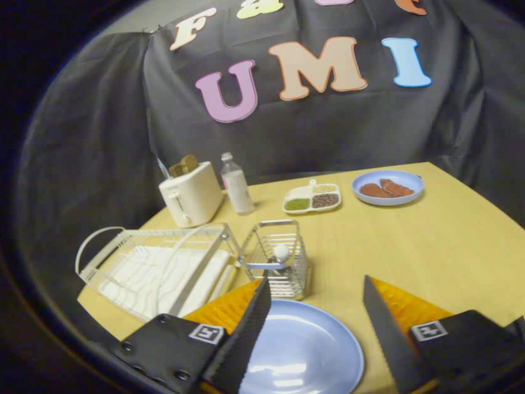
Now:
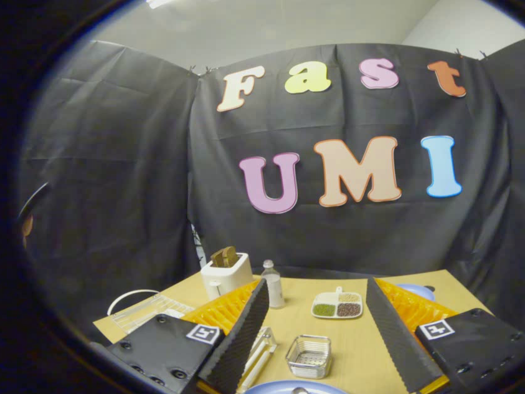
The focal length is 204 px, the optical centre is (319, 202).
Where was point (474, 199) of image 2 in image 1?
[447, 92]
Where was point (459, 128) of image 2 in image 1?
[422, 36]
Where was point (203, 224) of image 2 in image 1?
[166, 150]
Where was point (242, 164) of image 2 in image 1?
[198, 83]
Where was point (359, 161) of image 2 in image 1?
[317, 57]
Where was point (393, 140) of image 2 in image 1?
[351, 39]
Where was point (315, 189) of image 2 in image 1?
[274, 86]
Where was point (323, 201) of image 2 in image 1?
[284, 95]
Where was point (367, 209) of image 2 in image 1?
[332, 100]
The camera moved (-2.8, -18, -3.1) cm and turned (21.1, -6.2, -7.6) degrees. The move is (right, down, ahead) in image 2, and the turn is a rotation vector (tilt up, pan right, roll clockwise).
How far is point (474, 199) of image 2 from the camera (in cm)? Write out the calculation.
In image 1: (447, 92)
Lens distortion: too large to triangulate
Estimated depth ~ 67.3 cm
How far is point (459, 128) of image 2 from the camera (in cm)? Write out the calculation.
In image 1: (422, 36)
Lens distortion: too large to triangulate
Estimated depth ~ 68.9 cm
